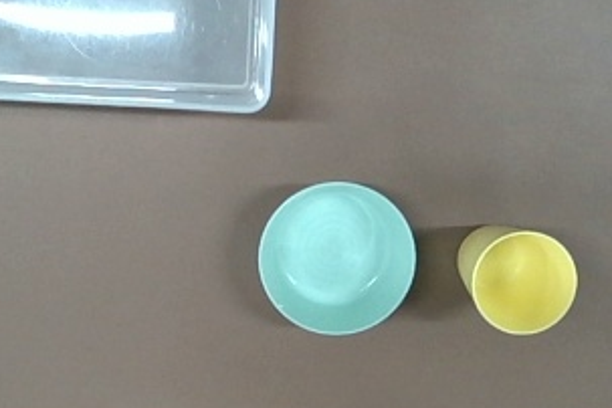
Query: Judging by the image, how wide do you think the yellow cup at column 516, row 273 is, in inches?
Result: 3.2 in
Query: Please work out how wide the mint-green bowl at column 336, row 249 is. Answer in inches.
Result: 4.8 in
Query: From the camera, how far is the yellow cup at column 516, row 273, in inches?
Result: 23.6 in
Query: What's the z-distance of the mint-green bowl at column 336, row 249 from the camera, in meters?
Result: 0.642 m
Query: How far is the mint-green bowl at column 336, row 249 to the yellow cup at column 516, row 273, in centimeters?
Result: 14.2 cm
